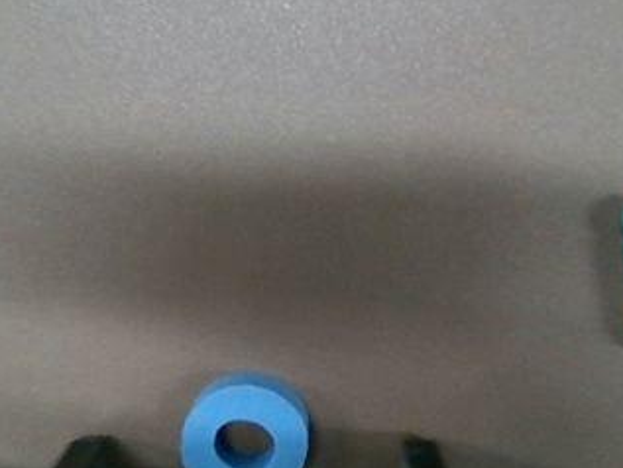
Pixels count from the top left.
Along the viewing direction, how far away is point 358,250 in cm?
14.7 cm.

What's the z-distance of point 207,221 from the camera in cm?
14.6 cm.

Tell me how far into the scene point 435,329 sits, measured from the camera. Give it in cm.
15.0 cm.

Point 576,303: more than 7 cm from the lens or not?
Yep.

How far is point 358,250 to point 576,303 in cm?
4.4 cm.

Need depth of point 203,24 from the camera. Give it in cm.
13.8 cm.

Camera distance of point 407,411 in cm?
15.4 cm.

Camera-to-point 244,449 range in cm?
15.4 cm.

